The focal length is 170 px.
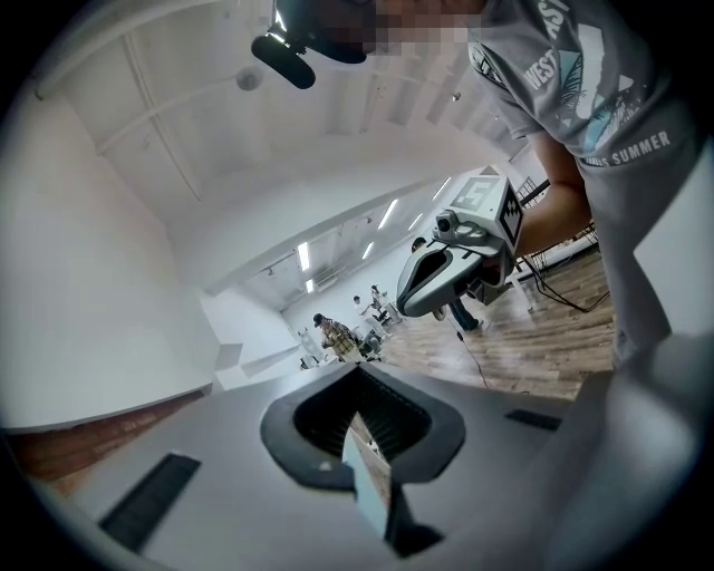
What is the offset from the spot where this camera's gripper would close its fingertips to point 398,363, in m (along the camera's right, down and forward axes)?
(0.780, 1.425, 2.856)

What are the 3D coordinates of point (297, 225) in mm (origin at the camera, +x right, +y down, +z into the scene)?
(-563, -558, 1496)

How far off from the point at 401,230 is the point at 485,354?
4.94m

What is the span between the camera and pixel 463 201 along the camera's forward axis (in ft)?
0.57

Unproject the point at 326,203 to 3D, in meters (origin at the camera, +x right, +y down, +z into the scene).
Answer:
(-0.320, -0.848, 1.641)

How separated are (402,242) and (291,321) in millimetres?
4611

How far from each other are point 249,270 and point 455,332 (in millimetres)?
2966

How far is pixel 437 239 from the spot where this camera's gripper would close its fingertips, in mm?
191

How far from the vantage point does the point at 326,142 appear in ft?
6.15

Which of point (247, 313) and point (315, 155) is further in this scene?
point (247, 313)

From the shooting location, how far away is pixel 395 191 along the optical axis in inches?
77.01

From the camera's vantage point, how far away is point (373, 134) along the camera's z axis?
2.17m

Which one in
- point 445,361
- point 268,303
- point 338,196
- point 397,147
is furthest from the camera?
point 268,303

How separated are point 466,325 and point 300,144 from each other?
133.27 inches

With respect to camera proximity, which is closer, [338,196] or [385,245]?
[338,196]

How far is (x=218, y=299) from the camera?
53.01 inches

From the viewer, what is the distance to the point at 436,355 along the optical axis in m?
2.32

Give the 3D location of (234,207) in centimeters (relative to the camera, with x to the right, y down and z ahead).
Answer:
(-120.7, -76.1, 136.9)

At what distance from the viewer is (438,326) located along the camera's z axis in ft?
10.38

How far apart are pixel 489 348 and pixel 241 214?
117.54 inches

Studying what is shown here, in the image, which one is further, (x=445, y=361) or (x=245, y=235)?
(x=445, y=361)

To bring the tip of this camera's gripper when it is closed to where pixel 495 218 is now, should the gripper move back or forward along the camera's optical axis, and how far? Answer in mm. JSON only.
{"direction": "forward", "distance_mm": 21}

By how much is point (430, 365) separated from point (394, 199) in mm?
2405

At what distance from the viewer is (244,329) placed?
204.0 centimetres

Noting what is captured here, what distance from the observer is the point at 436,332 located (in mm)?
2988

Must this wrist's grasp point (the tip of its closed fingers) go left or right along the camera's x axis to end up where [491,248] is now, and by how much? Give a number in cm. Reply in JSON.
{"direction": "right", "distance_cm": 13.5}

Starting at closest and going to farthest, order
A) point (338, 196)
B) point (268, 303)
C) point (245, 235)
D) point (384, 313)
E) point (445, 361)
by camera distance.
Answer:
point (245, 235)
point (338, 196)
point (445, 361)
point (268, 303)
point (384, 313)
